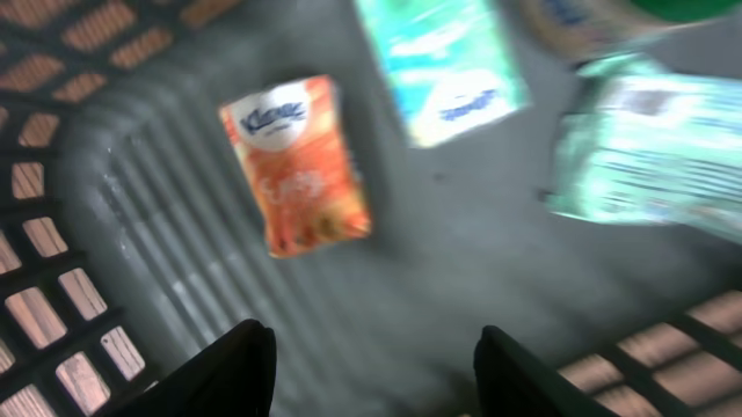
If the green-lidded jar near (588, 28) were slid sideways to the farther side edge of the photo, which edge would it reach, right or left? -> left
Looking at this photo directly, which side of the picture is the pale green packet near (650, 148) on, right or left? -> right
